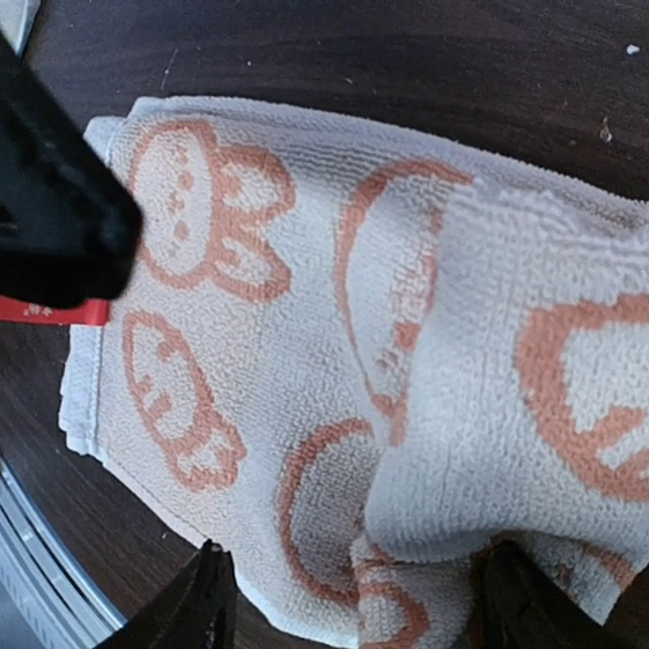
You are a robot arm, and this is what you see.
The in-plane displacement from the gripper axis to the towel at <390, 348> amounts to 0.6 cm to the right and 4.6 cm up.
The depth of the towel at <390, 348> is 9.1 cm.
